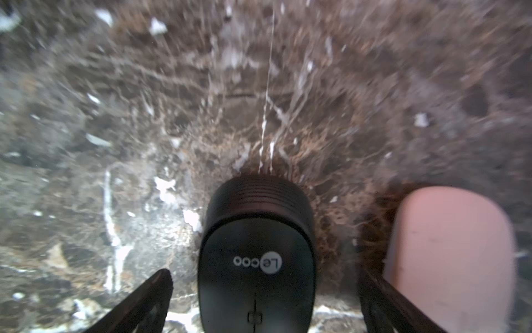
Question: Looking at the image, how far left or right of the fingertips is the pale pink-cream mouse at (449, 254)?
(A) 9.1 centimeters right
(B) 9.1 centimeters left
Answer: (A) 9.1 centimeters right

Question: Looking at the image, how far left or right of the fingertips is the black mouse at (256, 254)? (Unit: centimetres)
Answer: 0.3 centimeters left

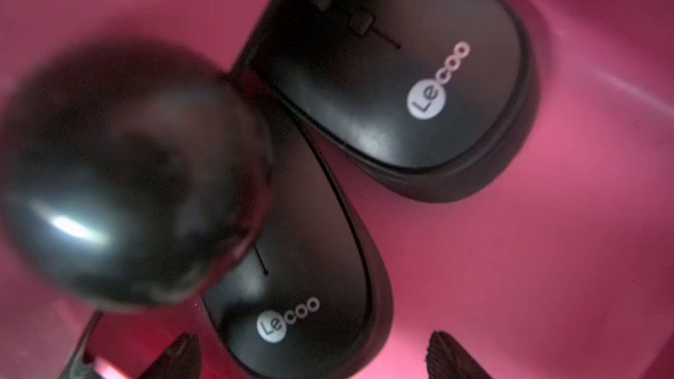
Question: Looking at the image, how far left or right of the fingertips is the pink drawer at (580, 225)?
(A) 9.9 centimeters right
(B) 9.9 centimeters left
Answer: (A) 9.9 centimeters right

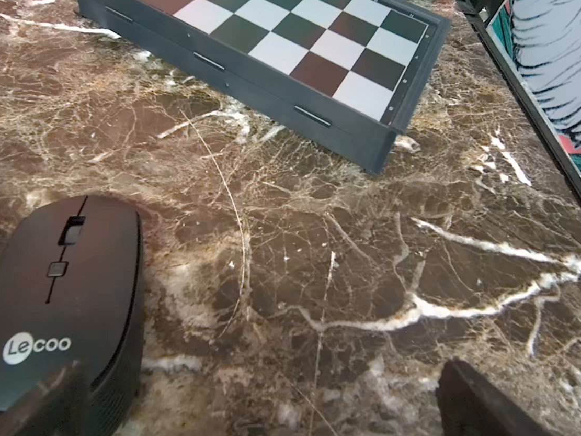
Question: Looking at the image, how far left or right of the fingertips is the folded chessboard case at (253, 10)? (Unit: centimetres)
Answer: 0.7 centimeters left

